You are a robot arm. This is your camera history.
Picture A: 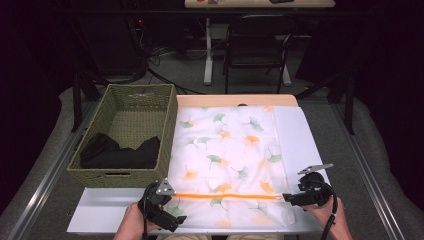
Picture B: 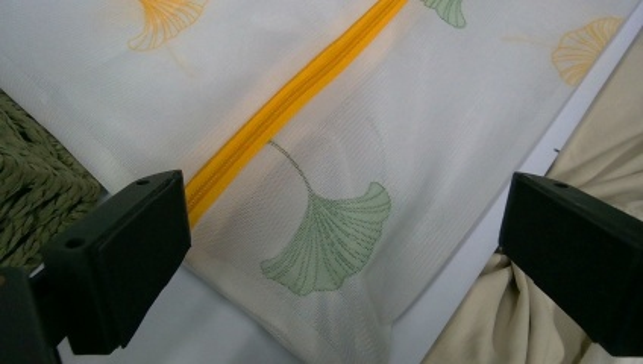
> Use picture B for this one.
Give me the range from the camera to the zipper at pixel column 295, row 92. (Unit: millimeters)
Close to 144mm.
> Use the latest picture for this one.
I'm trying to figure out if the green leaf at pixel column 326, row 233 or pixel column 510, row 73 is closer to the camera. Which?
The green leaf at pixel column 326, row 233, I think.
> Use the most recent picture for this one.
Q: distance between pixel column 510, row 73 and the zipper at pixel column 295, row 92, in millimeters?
The distance is about 104mm.
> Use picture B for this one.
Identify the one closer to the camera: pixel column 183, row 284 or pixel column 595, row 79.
Pretty sure it's pixel column 183, row 284.
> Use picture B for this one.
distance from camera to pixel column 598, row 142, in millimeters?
About 240mm from the camera.
